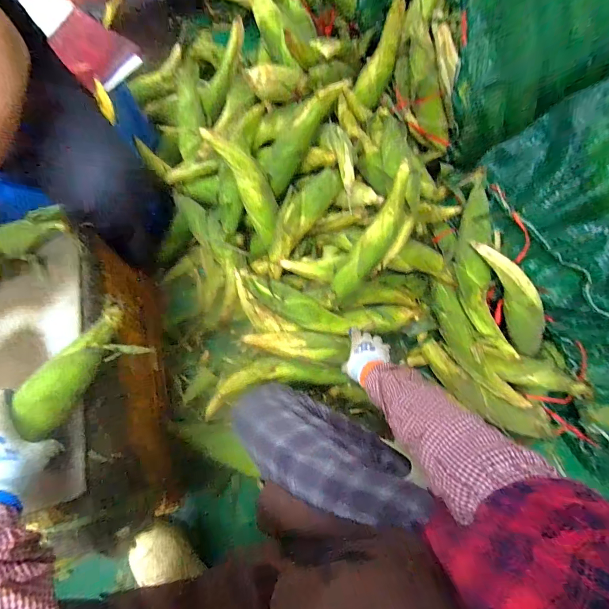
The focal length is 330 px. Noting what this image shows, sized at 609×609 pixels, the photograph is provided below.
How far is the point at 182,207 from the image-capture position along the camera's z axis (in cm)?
90.8

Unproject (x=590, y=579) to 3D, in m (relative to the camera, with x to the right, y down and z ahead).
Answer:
(0.162, 0.155, 0.188)

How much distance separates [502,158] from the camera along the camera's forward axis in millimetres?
778

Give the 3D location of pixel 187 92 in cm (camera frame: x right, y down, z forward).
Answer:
(-32.3, -58.6, 91.8)

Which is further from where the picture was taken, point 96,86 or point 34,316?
point 96,86

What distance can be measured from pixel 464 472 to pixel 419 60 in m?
0.815

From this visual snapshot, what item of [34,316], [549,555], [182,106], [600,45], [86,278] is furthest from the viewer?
[182,106]

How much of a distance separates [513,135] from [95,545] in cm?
112.0

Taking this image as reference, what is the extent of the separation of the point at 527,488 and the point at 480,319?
552 mm

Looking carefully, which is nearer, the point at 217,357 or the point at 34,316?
the point at 34,316

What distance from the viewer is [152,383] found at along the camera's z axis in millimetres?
744

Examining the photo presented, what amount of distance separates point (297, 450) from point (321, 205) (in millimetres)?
560

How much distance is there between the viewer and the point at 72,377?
1.521 feet

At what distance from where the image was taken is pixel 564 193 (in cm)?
73.8

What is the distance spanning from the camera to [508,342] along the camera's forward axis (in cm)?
78.0

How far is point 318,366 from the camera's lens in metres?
0.803

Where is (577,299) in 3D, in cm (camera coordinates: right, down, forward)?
(60.6, -1.2, 74.0)

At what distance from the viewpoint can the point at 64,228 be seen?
0.592 meters

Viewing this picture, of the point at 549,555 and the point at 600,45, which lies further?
the point at 600,45

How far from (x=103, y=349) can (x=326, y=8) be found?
1.151 metres

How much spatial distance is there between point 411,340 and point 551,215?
0.421m

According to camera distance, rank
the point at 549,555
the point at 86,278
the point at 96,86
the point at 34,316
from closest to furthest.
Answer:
1. the point at 549,555
2. the point at 34,316
3. the point at 86,278
4. the point at 96,86

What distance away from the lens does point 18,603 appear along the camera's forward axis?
0.934 feet
